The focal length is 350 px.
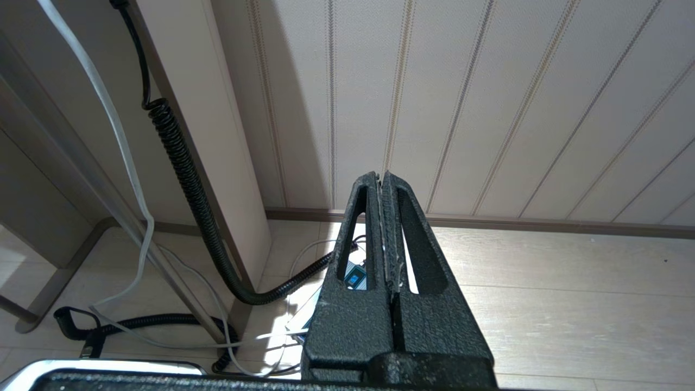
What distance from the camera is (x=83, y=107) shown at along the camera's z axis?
2.140ft

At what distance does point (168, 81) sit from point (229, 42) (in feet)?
0.816

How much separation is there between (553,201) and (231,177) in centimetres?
70.3

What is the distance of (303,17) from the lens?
1.806ft

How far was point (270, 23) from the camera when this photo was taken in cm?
56.2

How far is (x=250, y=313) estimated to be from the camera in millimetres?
767

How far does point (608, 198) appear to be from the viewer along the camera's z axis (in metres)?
0.773

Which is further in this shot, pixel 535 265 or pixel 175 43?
pixel 535 265

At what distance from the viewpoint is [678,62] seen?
53.5cm

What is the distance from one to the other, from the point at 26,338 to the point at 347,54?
882 mm

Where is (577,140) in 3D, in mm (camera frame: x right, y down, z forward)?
(440, -105, 665)

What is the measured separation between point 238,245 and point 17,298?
23.18 inches

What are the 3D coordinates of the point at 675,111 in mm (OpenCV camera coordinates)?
(563, -144, 597)

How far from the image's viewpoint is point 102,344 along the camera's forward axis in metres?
0.722

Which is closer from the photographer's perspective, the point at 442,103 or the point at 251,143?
the point at 442,103

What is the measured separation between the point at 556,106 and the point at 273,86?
0.510 metres

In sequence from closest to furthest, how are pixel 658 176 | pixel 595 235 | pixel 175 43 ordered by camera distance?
pixel 175 43 < pixel 658 176 < pixel 595 235

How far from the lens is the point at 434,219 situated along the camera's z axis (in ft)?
2.972

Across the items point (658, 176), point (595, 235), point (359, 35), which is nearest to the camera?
point (359, 35)

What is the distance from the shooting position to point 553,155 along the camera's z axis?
700 mm

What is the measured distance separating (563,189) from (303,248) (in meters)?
0.620

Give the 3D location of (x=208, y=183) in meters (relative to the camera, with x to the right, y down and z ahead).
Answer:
(-0.200, -0.017, 0.505)

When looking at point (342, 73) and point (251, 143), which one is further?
point (251, 143)
